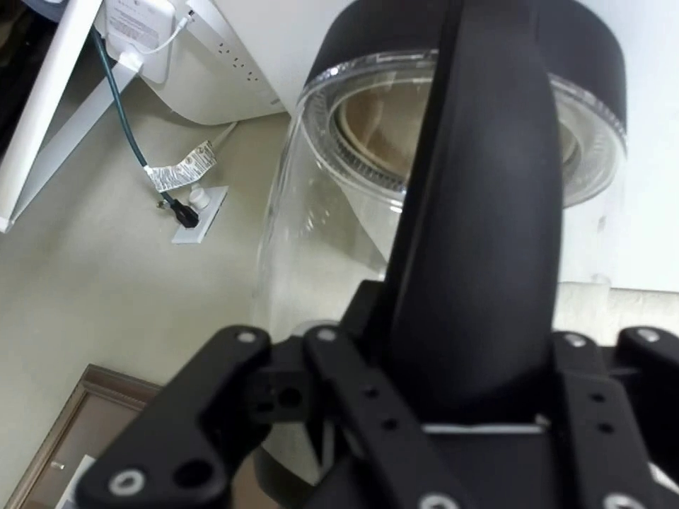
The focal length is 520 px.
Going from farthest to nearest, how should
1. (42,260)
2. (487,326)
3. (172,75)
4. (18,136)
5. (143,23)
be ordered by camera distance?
(42,260), (172,75), (143,23), (18,136), (487,326)

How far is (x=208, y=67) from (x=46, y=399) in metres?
0.57

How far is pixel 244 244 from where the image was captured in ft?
2.42

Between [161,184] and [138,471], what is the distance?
0.74 meters

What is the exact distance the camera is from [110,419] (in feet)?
2.12

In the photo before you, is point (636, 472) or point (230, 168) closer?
point (636, 472)

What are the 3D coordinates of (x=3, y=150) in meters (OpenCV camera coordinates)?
(-1.071, -0.330, 1.590)

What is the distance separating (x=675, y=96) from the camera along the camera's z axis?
0.27 meters

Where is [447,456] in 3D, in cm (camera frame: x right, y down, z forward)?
(1.6, 3.0, 7.9)

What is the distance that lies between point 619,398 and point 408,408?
3.8cm

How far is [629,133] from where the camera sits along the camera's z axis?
0.978 feet

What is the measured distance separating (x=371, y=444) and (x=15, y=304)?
1.10 meters

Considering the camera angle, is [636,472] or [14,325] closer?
[636,472]

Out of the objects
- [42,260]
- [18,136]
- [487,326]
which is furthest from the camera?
[42,260]

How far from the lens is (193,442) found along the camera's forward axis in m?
0.09

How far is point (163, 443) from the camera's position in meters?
0.09

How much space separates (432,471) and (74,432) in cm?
71.9

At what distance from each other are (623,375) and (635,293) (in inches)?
14.19

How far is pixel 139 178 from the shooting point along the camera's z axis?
1.02 meters

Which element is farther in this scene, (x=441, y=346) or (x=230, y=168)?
(x=230, y=168)

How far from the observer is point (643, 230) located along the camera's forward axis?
0.36m

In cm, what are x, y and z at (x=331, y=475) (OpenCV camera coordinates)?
(-0.1, 3.7, 8.6)

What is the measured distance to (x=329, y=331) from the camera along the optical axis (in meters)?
0.13
